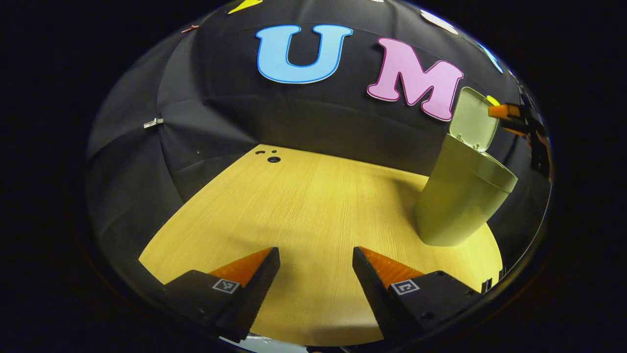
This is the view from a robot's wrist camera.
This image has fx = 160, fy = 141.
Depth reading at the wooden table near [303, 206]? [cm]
41.3
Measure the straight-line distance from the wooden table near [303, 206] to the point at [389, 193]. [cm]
31.7
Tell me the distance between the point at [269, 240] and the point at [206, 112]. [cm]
66.3
